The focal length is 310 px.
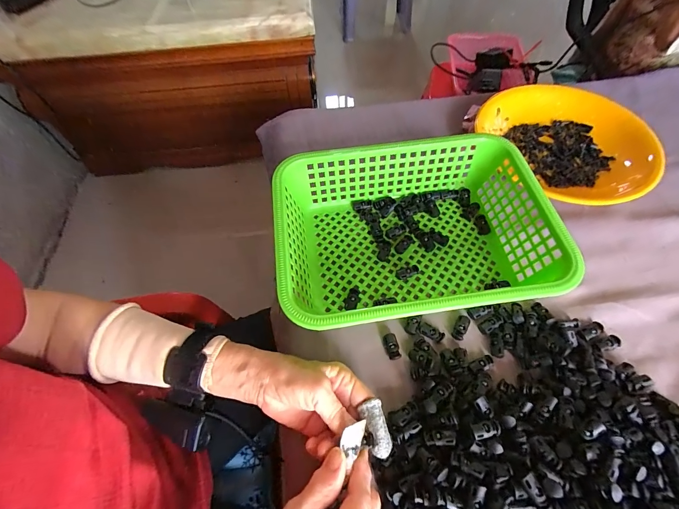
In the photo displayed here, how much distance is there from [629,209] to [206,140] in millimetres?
1079

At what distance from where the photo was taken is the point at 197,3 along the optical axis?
0.770m

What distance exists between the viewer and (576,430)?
0.905ft

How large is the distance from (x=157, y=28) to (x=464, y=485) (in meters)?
0.999

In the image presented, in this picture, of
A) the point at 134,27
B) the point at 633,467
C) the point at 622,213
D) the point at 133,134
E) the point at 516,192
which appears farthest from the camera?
the point at 133,134

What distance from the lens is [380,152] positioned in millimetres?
390

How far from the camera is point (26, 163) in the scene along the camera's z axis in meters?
0.894

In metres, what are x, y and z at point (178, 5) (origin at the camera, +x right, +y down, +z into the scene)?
(-0.377, -0.582, 0.736)

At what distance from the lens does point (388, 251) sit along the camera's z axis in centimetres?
39.9

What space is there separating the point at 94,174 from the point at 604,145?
139.1 cm

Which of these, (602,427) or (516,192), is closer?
(602,427)

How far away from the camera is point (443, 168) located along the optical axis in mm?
420

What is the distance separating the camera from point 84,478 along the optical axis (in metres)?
0.233

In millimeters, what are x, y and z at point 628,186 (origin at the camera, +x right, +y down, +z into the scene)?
(374, -89, 407)

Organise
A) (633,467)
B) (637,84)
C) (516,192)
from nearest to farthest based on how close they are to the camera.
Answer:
1. (633,467)
2. (516,192)
3. (637,84)

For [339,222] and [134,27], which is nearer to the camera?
[339,222]

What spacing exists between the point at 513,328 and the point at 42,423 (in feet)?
1.366

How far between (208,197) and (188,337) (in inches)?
41.74

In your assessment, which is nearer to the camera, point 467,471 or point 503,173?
point 467,471

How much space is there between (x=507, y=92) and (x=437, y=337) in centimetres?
41.9

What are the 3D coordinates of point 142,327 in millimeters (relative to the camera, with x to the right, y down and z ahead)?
(-184, 68, 293)

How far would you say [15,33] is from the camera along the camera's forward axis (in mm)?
758

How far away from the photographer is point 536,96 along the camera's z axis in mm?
514
